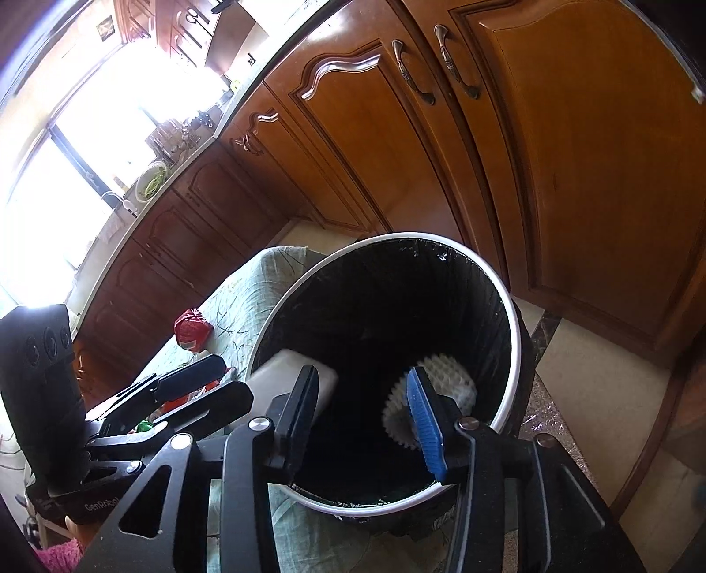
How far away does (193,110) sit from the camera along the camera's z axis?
119.8 cm

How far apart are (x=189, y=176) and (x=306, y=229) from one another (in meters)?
0.735

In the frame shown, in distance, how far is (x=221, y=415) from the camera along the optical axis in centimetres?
10.7

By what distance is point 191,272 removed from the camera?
1330 mm

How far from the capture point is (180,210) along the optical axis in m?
1.167

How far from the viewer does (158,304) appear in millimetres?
1260

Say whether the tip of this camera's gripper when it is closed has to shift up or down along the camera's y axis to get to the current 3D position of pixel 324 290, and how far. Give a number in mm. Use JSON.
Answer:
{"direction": "up", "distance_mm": 47}

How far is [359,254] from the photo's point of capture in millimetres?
226

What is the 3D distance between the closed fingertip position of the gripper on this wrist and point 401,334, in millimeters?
134

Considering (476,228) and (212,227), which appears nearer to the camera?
(476,228)

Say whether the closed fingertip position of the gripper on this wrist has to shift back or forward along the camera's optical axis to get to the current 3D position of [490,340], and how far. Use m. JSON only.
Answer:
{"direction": "forward", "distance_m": 0.035}

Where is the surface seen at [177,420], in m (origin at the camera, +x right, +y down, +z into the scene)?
(-0.081, 0.053, 0.093)

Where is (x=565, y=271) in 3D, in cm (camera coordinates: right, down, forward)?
(37.3, -5.6, 38.7)

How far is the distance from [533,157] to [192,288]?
1626 millimetres

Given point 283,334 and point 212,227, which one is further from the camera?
point 212,227

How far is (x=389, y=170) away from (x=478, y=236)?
23.3 cm

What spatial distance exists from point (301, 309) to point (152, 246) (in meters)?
1.433

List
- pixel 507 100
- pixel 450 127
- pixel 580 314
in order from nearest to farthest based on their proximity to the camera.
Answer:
pixel 507 100 → pixel 450 127 → pixel 580 314

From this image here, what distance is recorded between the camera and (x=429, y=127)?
0.349 metres

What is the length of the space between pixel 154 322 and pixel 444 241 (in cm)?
168.5

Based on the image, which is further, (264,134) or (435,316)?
(264,134)

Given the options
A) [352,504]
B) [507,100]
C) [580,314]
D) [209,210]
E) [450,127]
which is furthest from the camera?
[209,210]

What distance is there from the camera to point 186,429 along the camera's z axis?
91 mm

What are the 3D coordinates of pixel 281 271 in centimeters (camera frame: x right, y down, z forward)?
(-11.5, -4.6, 39.3)

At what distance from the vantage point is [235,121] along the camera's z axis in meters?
0.782

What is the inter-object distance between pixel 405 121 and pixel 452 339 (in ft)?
1.193

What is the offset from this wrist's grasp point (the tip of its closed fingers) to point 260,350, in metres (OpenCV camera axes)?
(-0.084, 0.003, 0.087)
